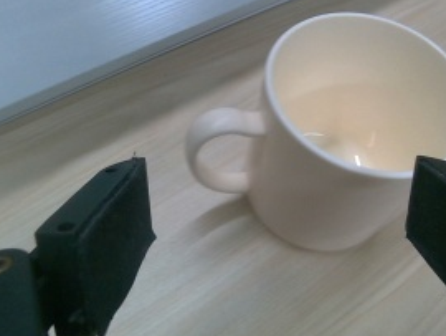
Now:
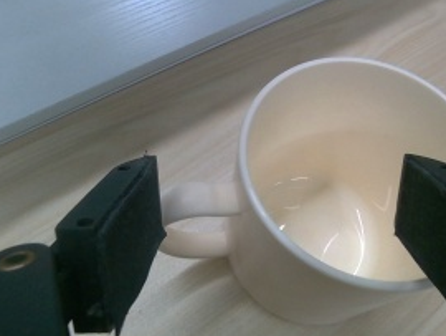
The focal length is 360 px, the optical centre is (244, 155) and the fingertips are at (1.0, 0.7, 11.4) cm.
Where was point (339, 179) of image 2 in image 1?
[347, 131]
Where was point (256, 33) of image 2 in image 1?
[265, 14]
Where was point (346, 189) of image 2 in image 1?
[354, 139]
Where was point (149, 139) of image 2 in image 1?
[174, 102]
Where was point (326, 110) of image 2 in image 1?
[333, 64]
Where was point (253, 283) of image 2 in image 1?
[272, 217]
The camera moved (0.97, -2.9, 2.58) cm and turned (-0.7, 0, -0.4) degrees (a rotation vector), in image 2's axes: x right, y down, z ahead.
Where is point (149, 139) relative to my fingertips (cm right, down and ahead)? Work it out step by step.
In image 1: (174, 102)
Lens distortion: small
Corrected for the turn = (174, 102) rotated by (0.7, 0, 0.4) degrees = (174, 97)
Parallax in y = 97 − 139 = -42 px
Pixels from centre = 97 − 155 = -58 px
Depth = (focal length × move down − pixels from centre × move ahead) ÷ parallax = (360 × (-2.9) − (-58) × 2.58) ÷ (-42) = (-1044 − (-149.64)) ÷ (-42) = -894.36 ÷ (-42) = 21.3 cm
Right of the camera = (x − centre x) × depth ÷ focal length = (149 − 244) × 21.3 ÷ 360 = -5.6 cm
Down from the camera = (y − centre y) × depth ÷ focal length = (139 − 155) × 21.3 ÷ 360 = -0.9 cm
From the fingertips = (right, down, depth) − fingertips = (-5.6, -0.9, 21.3) − (1.0, 0.7, 11.4) = (-6.6, -1.6, 9.9) cm
Between the fingers? no
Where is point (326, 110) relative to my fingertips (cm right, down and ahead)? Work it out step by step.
In image 1: (333, 64)
Lens distortion: small
Corrected for the turn = (333, 64) rotated by (0.7, 0, 0.4) degrees = (334, 60)
Parallax in y = 60 − 110 = -50 px
Pixels from centre = 60 − 155 = -95 px
Depth = (focal length × move down − pixels from centre × move ahead) ÷ parallax = (360 × (-2.9) − (-95) × 2.58) ÷ (-50) = (-1044 − (-245.1)) ÷ (-50) = -798.9 ÷ (-50) = 16.0 cm
Right of the camera = (x − centre x) × depth ÷ focal length = (326 − 244) × 16.0 ÷ 360 = 3.6 cm
Down from the camera = (y − centre y) × depth ÷ focal length = (110 − 155) × 16.0 ÷ 360 = -2.0 cm
From the fingertips = (right, down, depth) − fingertips = (3.6, -2.0, 16.0) − (1.0, 0.7, 11.4) = (2.6, -2.7, 4.6) cm
Between the fingers? no
